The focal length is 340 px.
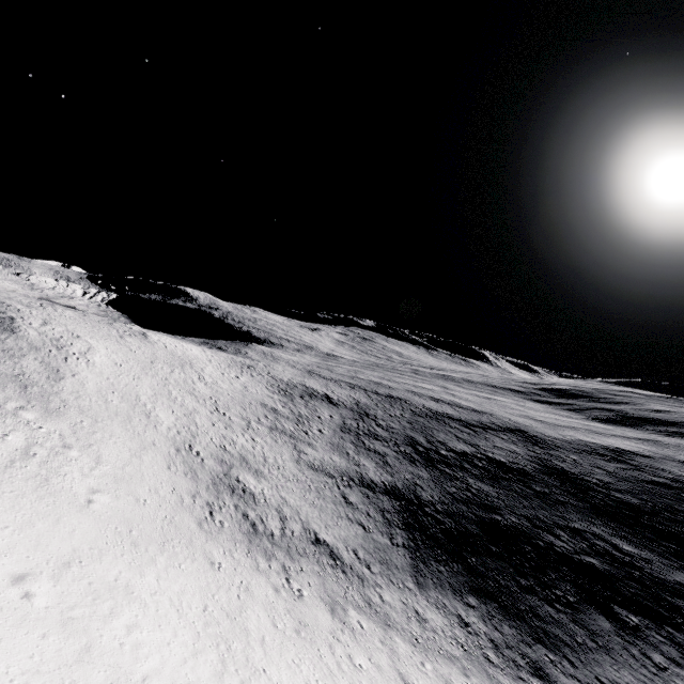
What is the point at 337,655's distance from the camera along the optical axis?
1948 cm

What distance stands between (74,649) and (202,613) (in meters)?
6.98

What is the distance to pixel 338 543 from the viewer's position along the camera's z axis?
3100 centimetres

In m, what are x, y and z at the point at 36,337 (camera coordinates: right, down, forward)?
(-31.90, -0.50, 35.75)

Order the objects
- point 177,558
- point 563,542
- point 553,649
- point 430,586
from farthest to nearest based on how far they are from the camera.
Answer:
point 563,542, point 430,586, point 553,649, point 177,558

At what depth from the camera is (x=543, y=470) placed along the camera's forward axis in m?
54.8

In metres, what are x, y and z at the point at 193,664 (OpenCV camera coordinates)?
(-6.32, 13.75, 14.59)

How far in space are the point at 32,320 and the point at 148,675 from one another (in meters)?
41.1

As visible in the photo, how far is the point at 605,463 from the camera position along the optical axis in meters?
60.4

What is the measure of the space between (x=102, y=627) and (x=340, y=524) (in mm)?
22778

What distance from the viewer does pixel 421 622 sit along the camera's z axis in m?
25.5

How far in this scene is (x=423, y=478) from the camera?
154 feet

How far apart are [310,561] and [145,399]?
24.3 metres

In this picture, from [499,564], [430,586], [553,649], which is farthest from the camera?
[499,564]

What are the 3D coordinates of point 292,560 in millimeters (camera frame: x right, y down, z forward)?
(-3898, 17145, 26828)

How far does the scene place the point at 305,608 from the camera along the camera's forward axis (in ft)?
74.0

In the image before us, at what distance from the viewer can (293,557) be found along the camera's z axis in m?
27.2

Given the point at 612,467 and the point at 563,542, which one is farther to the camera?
the point at 612,467

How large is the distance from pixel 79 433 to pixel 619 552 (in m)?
53.8

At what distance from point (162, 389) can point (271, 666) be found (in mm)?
32866

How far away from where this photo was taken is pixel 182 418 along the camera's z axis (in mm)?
38375

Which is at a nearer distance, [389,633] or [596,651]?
[389,633]
